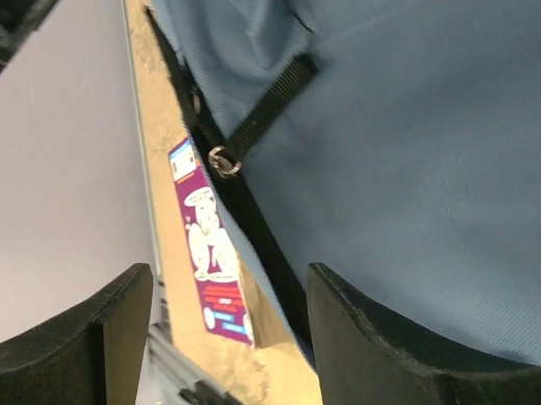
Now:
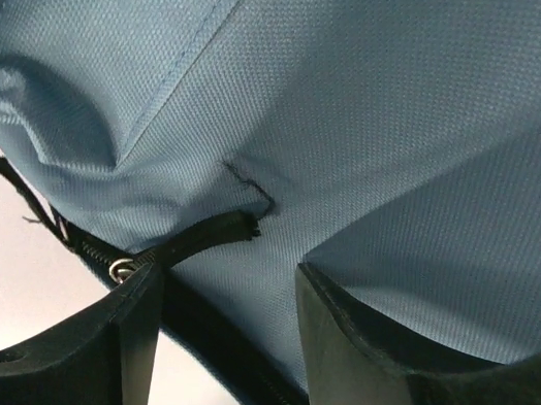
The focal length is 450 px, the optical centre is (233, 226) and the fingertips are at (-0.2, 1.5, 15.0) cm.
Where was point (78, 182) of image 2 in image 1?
[225, 70]
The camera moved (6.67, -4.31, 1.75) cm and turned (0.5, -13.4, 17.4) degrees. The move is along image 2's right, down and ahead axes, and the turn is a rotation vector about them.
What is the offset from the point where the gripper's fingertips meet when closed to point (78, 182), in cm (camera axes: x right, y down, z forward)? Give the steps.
Same point in image 1: (225, 70)
Lens distortion: small
Without the rotation = (225, 70) rotated by (-0.5, 13.4, -17.4) degrees = (283, 66)
Parallax in x = 283 - 78 = 205 px
Pixels from centre = 283 - 233 = 50 px
Depth = (focal length * move right - pixels from centre * move ahead) / parallax = (450 * 6.67 - 50 * 1.75) / 205 = (3001.5 - 87.5) / 205 = 2914 / 205 = 14.2 cm
Right of the camera = (x - centre x) * depth / focal length = (78 - 233) * 14.2 / 450 = -4.9 cm
Down from the camera = (y - centre y) * depth / focal length = (182 - 226) * 14.2 / 450 = -1.4 cm
Offset = (right, down, depth) - fingertips = (-4.9, -1.4, 14.2) - (-0.2, 1.5, 15.0) = (-4.7, -2.9, -0.8) cm
Would the fingertips close on that exact spot? no
